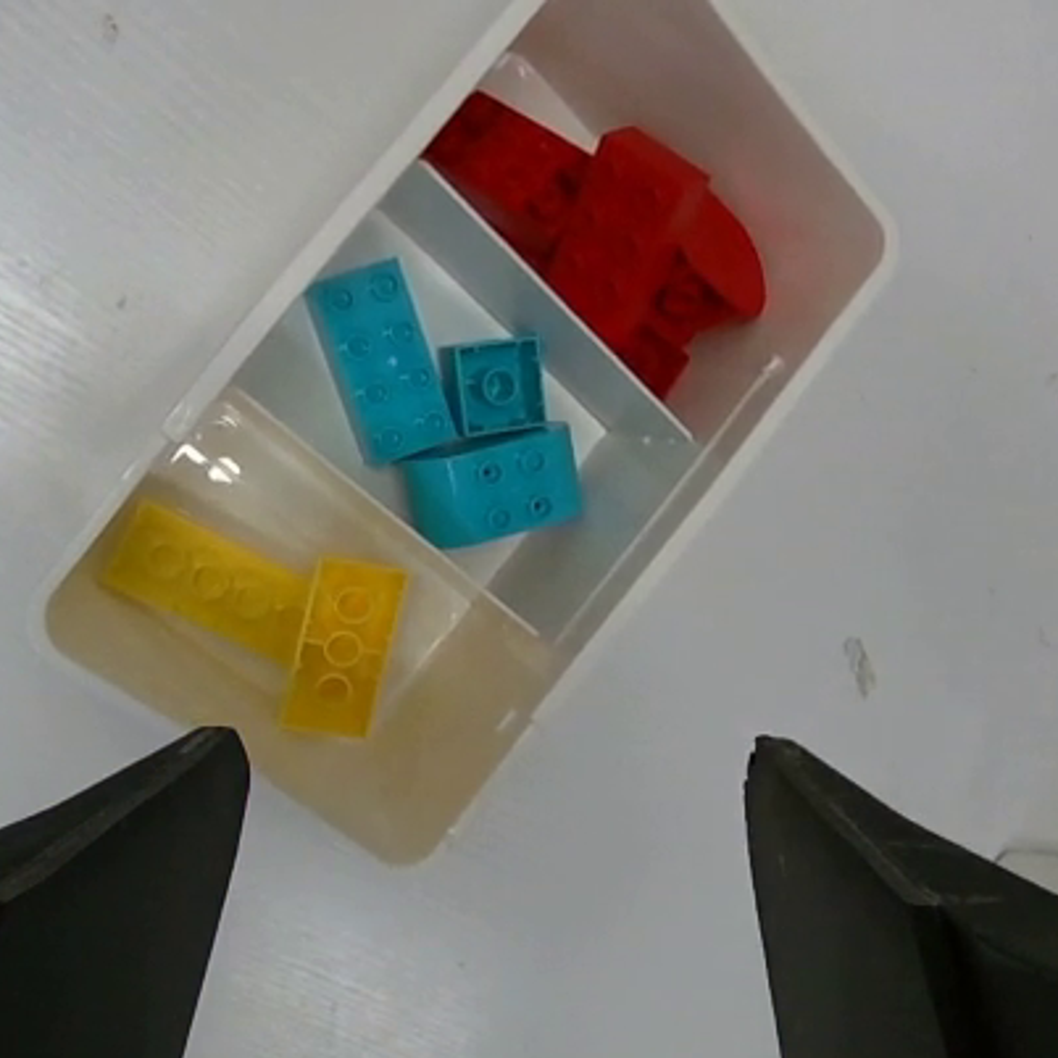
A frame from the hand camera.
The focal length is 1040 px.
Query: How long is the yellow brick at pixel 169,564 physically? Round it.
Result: 7 cm
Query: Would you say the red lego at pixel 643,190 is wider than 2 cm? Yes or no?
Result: yes
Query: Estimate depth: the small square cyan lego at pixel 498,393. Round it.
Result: 36 cm
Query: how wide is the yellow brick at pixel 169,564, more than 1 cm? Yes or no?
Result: yes
